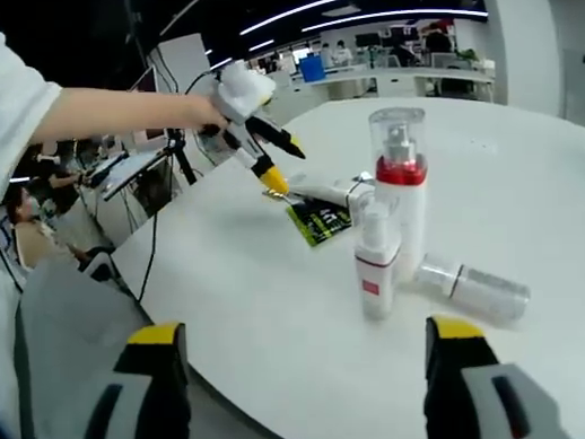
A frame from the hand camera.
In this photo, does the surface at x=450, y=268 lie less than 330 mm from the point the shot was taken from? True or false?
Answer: true
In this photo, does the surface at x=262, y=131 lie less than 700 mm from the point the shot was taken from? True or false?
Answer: true
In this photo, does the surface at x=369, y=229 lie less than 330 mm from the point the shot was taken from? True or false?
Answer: true
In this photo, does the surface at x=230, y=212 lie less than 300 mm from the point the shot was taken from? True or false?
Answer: false
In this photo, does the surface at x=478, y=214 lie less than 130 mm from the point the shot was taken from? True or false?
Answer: false
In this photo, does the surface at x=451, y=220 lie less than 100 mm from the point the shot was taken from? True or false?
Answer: false
